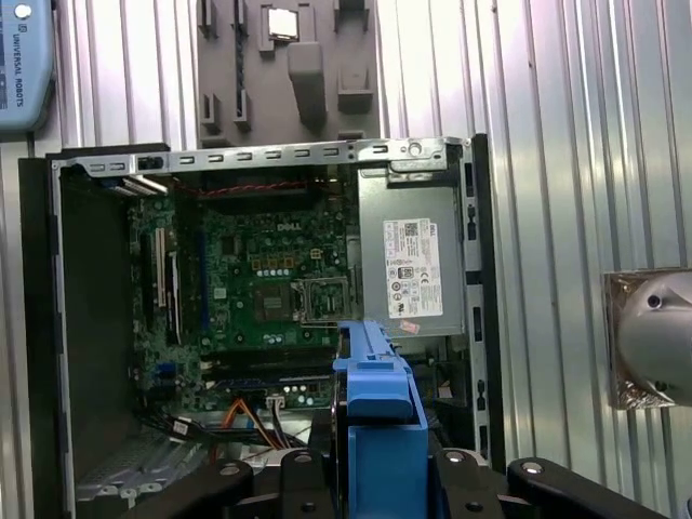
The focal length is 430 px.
1. Distance of point x=383, y=145 relative to point x=171, y=104 in inches? Digits only.
12.1
2. What's the camera's distance to point x=171, y=104 in inches? Digits only.
19.8
3. Tell me: point x=422, y=216 or point x=414, y=463, which is nearer the camera?
point x=414, y=463
4. how far is point x=496, y=237 from point x=422, y=216 in real life
Report lengths in inches. Digits only.
8.0
5. How far apart are point x=212, y=190 and point x=414, y=463 in real space, point to point in inches? Digits only.
11.1
6. Range to point x=383, y=145 in inches? Digits only.
13.0
